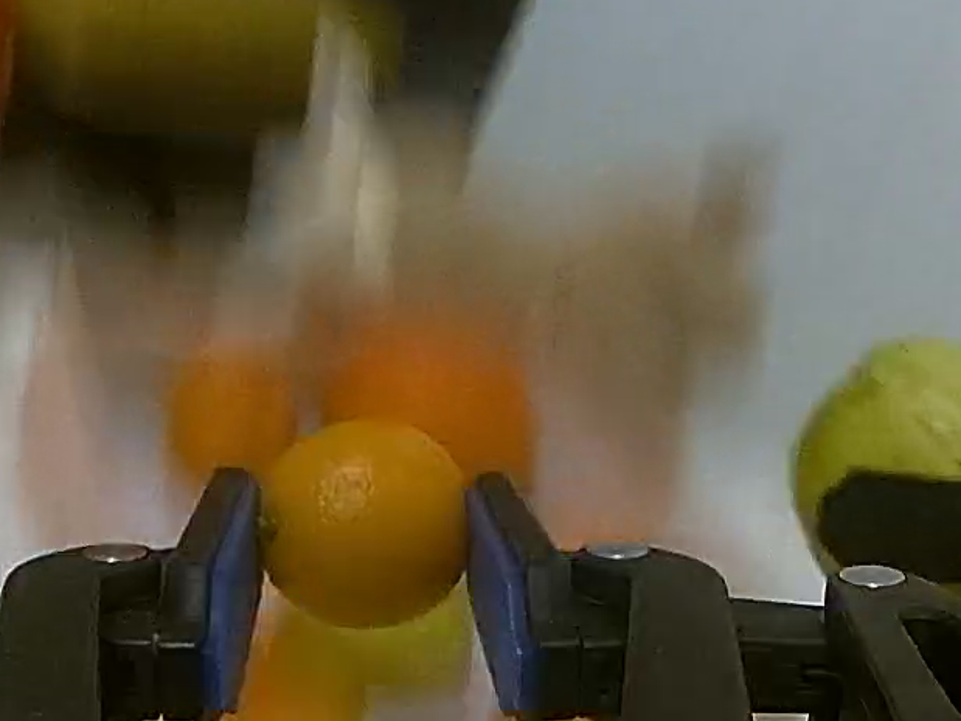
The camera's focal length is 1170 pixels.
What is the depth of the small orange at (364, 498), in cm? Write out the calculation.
Physical span ~ 2.6 cm
Edge pixels: (364, 421), (364, 626)
Span in the image = 626 - 421 = 205 px
Distance = focal length * physical span / span in the image = 1170 * 2.6 / 205 = 14.8 cm
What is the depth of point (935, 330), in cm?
70.5
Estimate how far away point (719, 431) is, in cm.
60.0
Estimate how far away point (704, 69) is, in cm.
91.1
